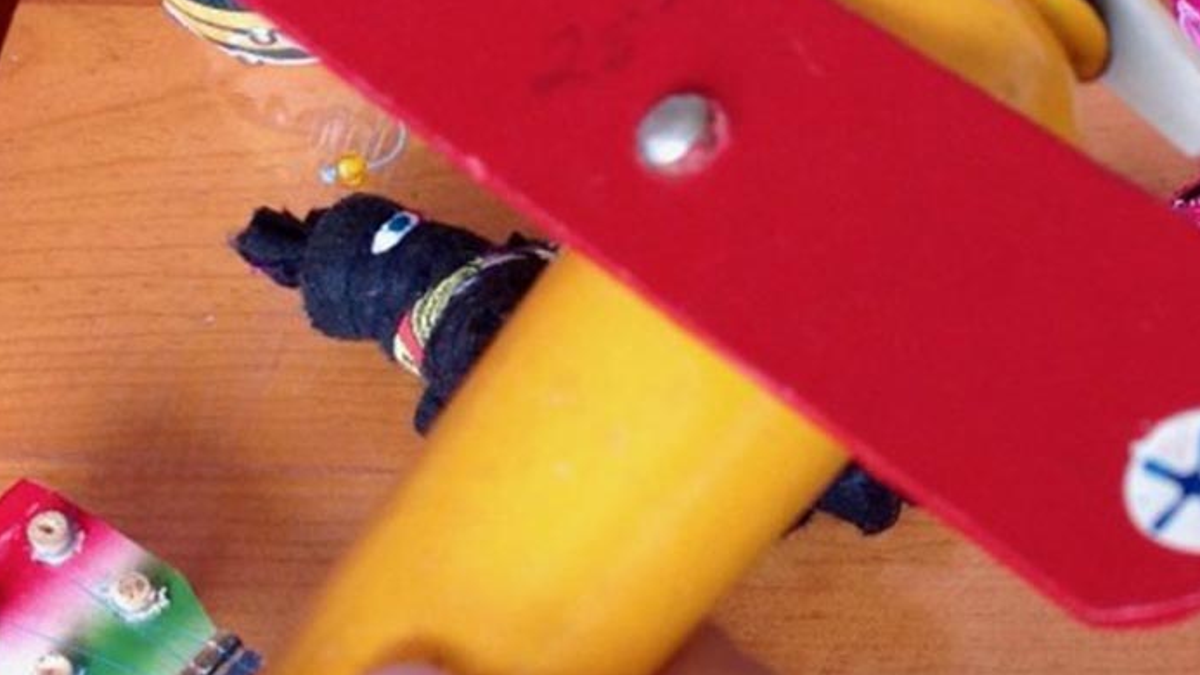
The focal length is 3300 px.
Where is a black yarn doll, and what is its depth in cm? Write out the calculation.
Pixel: (444, 303)
Endpoints: (251, 217), (903, 509)
Apparent size = √((903 − 251)² + (509 − 217)²) = 714 px
Real size ≈ 13.9 cm
Distance = focal length × real size ÷ apparent size = 3300 × 13.9 ÷ 714 = 64.2 cm
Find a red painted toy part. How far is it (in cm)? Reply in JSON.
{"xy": [802, 189], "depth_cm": 43.6}
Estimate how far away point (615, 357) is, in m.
0.449
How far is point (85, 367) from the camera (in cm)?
67.8
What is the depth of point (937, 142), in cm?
43.8
